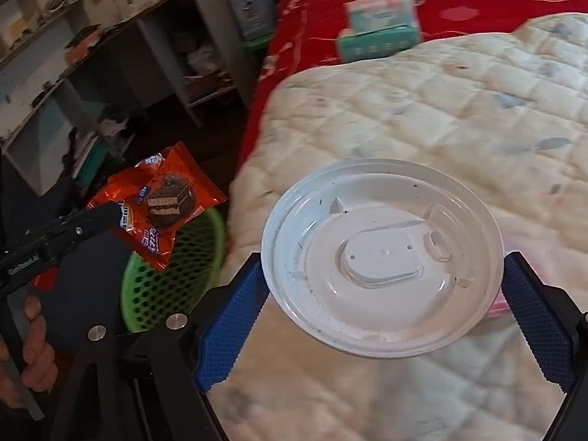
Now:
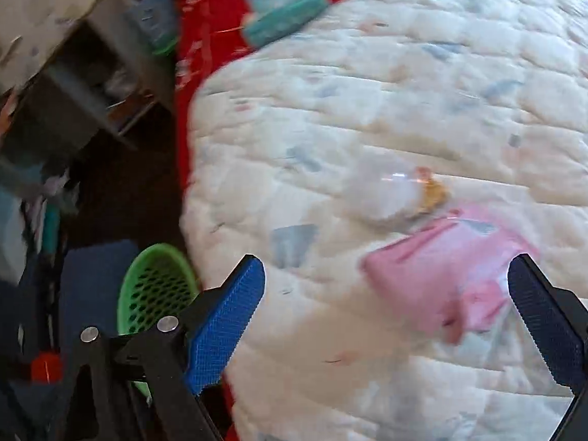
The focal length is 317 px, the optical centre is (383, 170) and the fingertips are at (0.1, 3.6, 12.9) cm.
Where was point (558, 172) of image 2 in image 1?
[587, 225]
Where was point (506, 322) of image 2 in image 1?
[507, 344]
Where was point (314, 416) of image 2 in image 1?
[292, 382]
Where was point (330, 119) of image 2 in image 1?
[397, 134]
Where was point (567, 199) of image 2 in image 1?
out of view
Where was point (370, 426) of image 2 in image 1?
[343, 407]
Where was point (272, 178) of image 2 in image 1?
[331, 166]
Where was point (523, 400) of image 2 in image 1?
[500, 425]
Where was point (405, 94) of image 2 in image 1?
[468, 130]
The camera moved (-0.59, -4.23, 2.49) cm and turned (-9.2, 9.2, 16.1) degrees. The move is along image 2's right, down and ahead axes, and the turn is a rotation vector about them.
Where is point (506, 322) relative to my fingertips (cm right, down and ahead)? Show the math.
Match in image 1: (507, 344)
Lens distortion: large, but it mostly cancels out here
With the camera's turn undone = (507, 344) rotated by (9.2, -9.2, -16.1) degrees = (477, 247)
Shift in y = 247 − 322 = -75 px
Pixels from centre = 247 − 170 = 77 px
Depth = (focal length × move down − pixels from centre × move ahead) / shift = (317 × (-4.23) − 77 × 2.49) / (-75) = (-1340.91 − 191.73) / (-75) = -1532.64 / (-75) = 20.4 cm
Right of the camera ≈ 9.2 cm
Down from the camera ≈ 11.4 cm
From the fingertips = (right, down, depth) − fingertips = (9.2, 11.4, 20.4) − (0.1, 3.6, 12.9) = (9.1, 7.8, 7.5) cm
Between the fingers? no
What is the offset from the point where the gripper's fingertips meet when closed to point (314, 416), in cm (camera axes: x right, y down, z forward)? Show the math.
Match in image 1: (292, 382)
Lens distortion: too large to triangulate
Depth by eye ≈ 18.6 cm
Right of the camera ≈ -5.3 cm
Down from the camera ≈ 19.0 cm
From the fingertips = (right, down, depth) − fingertips = (-5.3, 19.0, 18.6) − (0.1, 3.6, 12.9) = (-5.4, 15.4, 5.7) cm
Between the fingers? no
